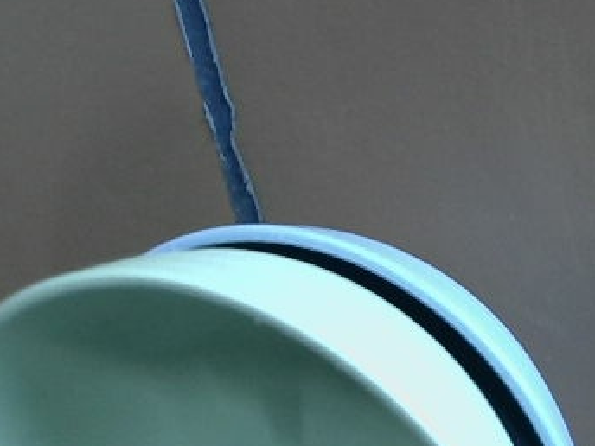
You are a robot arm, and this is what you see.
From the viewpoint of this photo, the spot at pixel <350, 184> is 22.1 centimetres away.
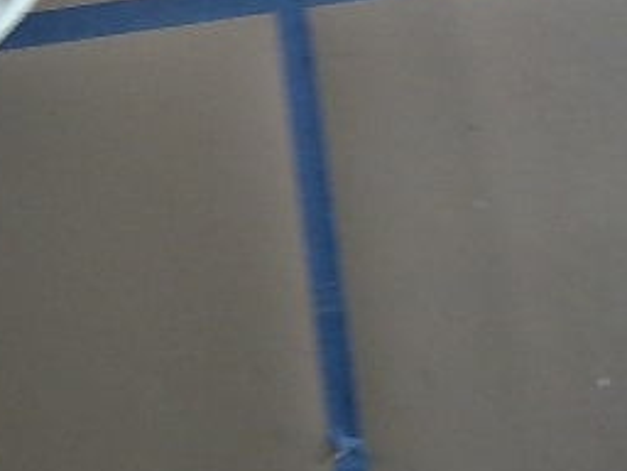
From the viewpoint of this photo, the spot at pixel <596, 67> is 27.7 centimetres away.
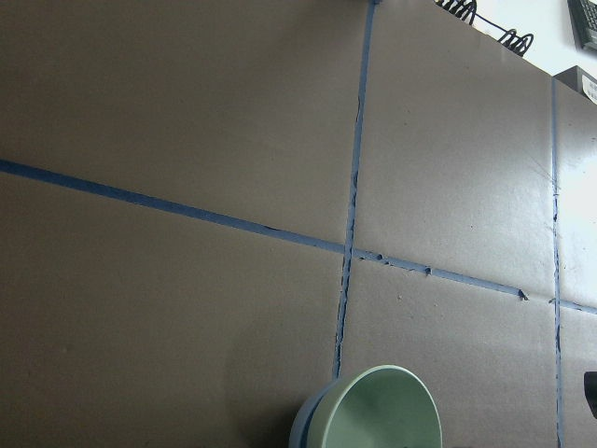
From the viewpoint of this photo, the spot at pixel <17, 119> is 35.6 centimetres away.
